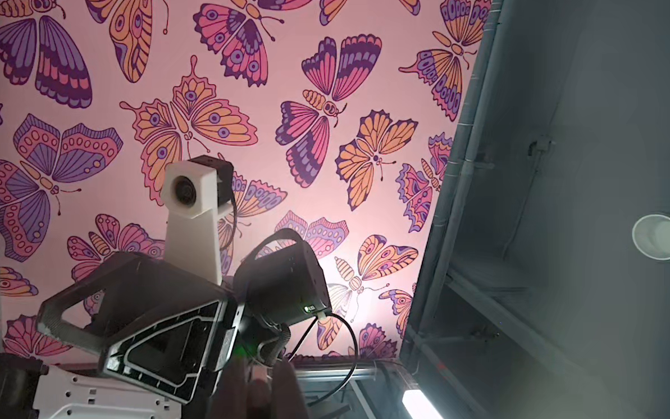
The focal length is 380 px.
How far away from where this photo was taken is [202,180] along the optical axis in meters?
0.245

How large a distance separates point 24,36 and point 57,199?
26.7 cm

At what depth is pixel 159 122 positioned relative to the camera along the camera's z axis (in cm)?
63.9

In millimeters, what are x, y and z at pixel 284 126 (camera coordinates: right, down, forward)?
(-105, -159, 744)

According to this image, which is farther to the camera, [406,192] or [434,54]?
[406,192]

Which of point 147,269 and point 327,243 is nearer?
point 147,269

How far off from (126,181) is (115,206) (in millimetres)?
51

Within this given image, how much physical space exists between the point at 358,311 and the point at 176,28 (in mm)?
740

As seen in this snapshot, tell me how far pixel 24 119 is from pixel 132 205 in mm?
231

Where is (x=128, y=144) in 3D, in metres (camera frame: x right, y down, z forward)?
(-0.379, -0.112, 0.629)

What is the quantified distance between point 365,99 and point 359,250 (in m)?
0.333

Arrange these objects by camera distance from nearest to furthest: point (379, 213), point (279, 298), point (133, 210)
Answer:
point (279, 298)
point (133, 210)
point (379, 213)

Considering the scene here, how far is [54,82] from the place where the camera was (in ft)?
1.783

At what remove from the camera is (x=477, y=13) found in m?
0.828

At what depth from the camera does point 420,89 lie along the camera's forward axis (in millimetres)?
841

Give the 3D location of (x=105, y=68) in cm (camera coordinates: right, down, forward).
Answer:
(-39.3, -22.6, 56.9)

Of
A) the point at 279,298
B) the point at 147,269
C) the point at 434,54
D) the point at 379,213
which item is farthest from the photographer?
the point at 379,213

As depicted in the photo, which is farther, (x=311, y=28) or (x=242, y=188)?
(x=242, y=188)

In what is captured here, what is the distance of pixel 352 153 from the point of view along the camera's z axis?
83.1cm

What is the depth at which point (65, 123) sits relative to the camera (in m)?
0.573

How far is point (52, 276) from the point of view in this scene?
657 millimetres

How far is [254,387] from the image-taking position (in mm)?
85

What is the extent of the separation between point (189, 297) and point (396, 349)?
0.944 meters
